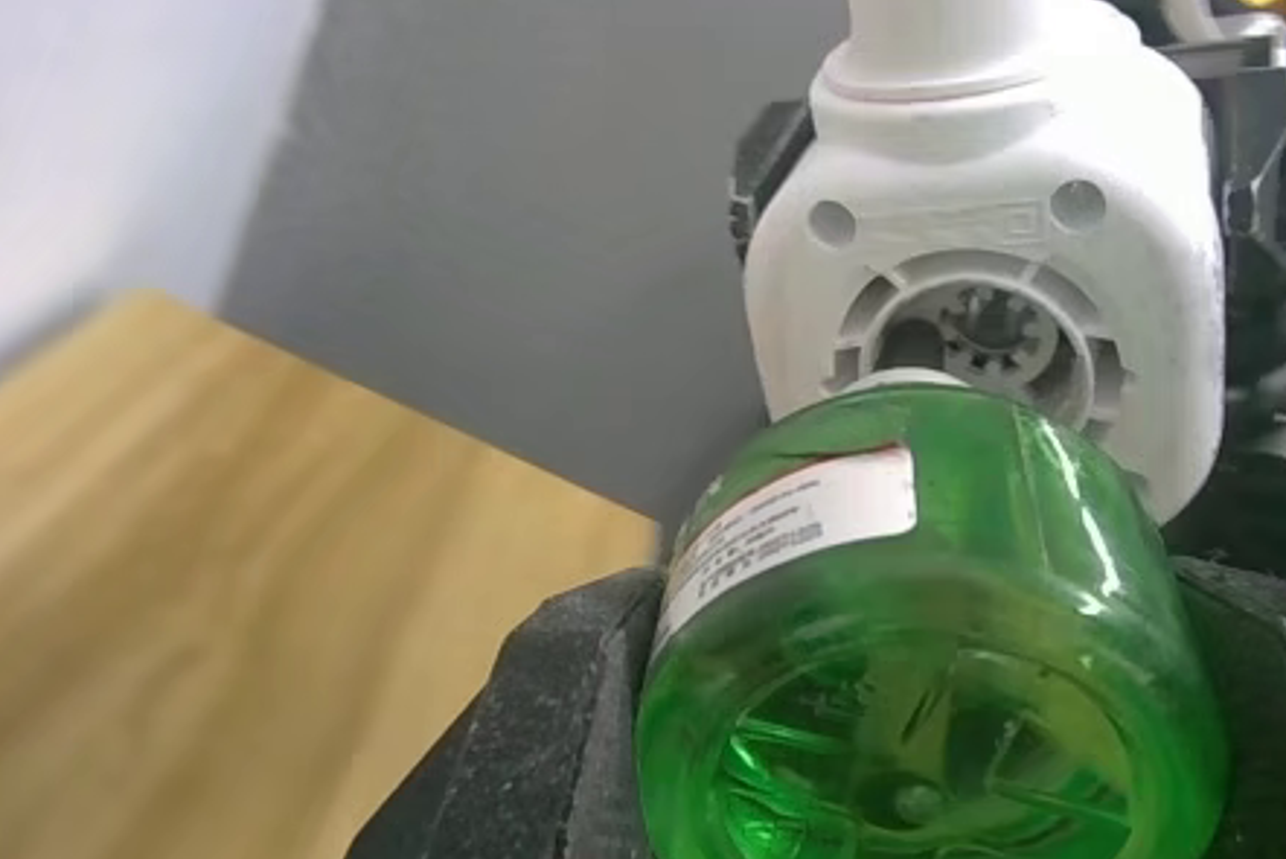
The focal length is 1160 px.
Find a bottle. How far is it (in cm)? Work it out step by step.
Position in the image: (920, 674)
Endpoints: (636, 722), (1195, 642)
Span in the image = sqrt((1195 - 636)^2 + (722 - 642)^2) = 565 px
Real span: about 3.9 cm
Distance from the camera = focal length * real span / span in the image = 1160 * 3.9 / 565 = 8.0 cm
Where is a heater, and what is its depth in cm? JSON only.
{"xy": [984, 260], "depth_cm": 12.1}
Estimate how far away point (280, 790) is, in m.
0.37
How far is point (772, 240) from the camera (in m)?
0.13
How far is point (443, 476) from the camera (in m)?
0.57
